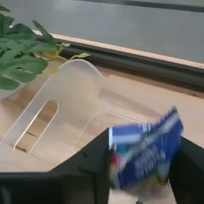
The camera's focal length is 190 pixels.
The black frame rail near (176,67): how do the jaws need to move on all three axes to get there? Roughly is fine.
Right 6 cm; up 2 cm; forward 14 cm
What distance lies between the blue granola bar near (145,150) and the tips of the gripper? Roughly is fine.
Approximately 3 cm
